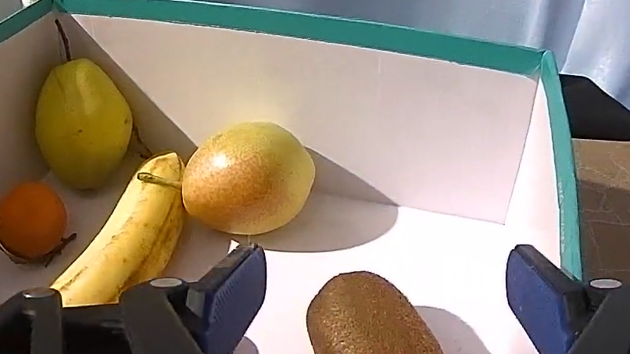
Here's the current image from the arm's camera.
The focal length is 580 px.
Operator: How broad is the round yellow fruit near 248,180 in m? Answer in JSON.
Robot: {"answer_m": 0.061}
Operator: Camera distance of the box in m? Answer in JSON.
Robot: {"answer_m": 0.300}
